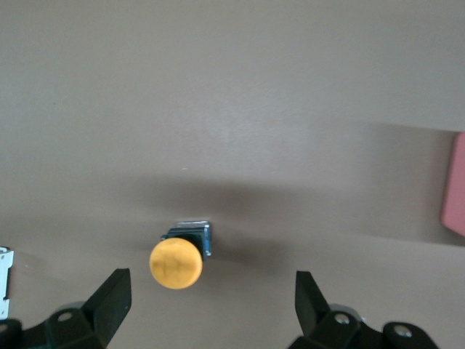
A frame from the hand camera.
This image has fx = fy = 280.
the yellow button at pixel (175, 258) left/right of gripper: Left
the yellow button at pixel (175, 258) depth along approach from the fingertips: 0.043m
